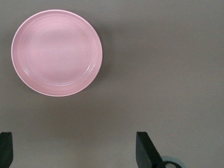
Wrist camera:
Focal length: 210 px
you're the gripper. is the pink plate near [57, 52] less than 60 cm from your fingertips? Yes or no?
Yes.
